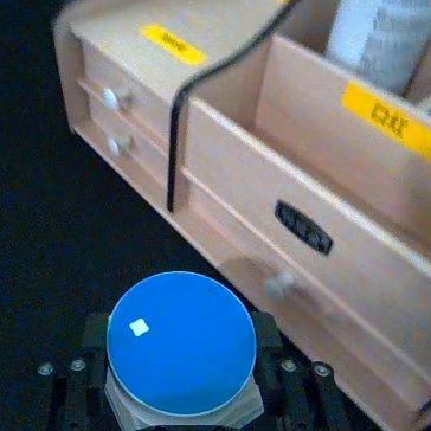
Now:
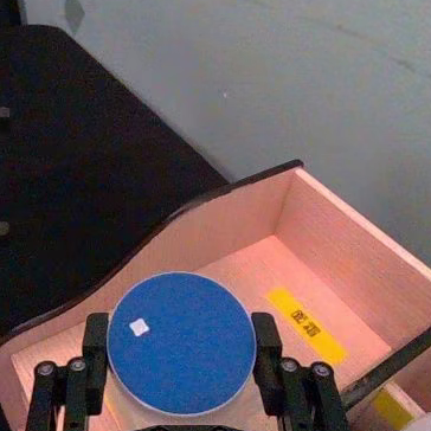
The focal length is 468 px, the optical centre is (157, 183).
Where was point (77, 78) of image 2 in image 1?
out of view
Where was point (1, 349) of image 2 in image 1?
[63, 16]
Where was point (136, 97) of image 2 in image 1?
out of view
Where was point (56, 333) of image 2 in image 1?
[101, 12]
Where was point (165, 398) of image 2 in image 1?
moved
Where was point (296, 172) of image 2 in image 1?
out of view
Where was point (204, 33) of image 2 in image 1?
out of view
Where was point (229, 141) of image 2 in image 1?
out of view
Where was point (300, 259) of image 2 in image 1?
out of view
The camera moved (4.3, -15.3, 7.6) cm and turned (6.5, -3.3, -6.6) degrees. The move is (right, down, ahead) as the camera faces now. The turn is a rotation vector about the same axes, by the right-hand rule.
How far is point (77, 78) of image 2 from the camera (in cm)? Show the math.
Match in image 1: out of view, so can't triangulate
Depth by eye ≈ 60.9 cm
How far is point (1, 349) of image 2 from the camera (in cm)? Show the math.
Match in image 1: (63, 16)
Lens distortion: small
With the camera's turn undone = (63, 16) rotated by (-6.5, 3.3, 6.6) degrees = (109, 67)
Shift in y = 67 - 349 = -282 px
Pixels from centre = 67 - 183 = -116 px
Depth = (focal length × move down - pixels from centre × move ahead) / shift = (468 × (-15.3) - (-116) × 7.6) / (-282) = (-7160.4 - (-881.6)) / (-282) = -6278.8 / (-282) = 22.3 cm
